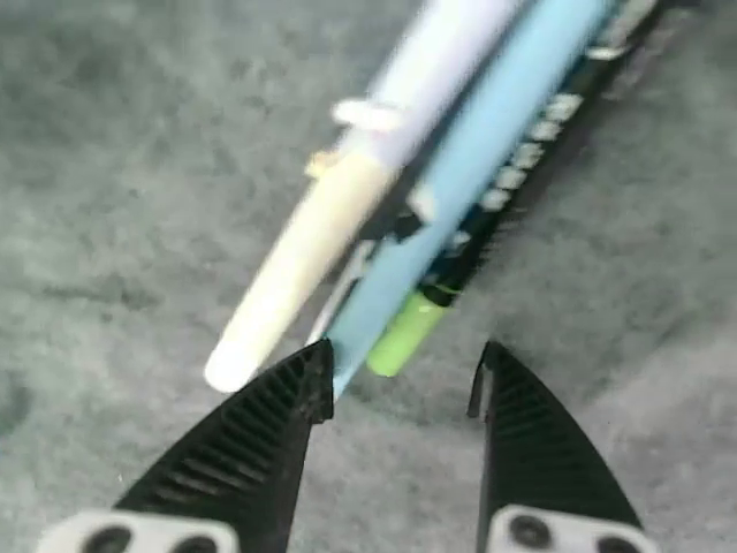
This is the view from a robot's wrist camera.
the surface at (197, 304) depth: 130 mm.
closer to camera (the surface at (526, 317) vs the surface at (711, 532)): The surface at (526, 317).
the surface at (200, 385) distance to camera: 145 mm.
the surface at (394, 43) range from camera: 96 mm.
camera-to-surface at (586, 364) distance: 133 mm.
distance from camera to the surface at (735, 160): 104 mm.
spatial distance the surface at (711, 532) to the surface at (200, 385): 168 mm.
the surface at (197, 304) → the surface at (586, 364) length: 99 mm.
